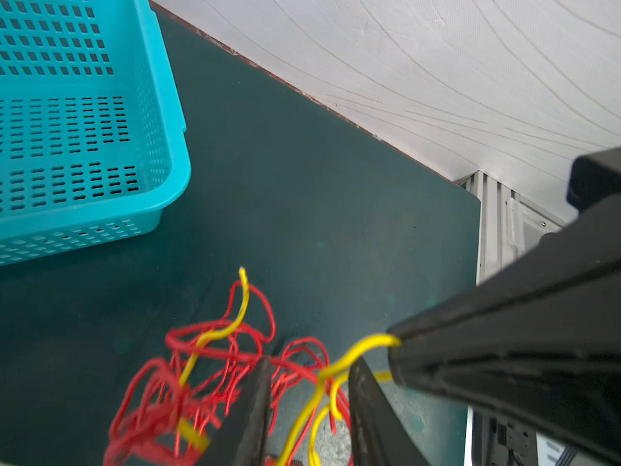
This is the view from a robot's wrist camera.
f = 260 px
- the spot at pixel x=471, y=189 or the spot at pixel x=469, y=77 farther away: The spot at pixel x=471, y=189
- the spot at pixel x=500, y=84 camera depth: 35.9 centimeters
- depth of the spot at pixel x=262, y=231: 30.2 centimeters
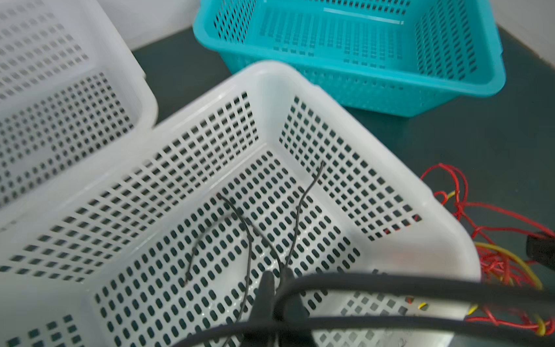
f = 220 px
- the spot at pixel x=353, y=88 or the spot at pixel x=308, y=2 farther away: The spot at pixel x=308, y=2
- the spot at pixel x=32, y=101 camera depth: 31.0 centimeters
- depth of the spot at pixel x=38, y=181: 27.8 centimeters
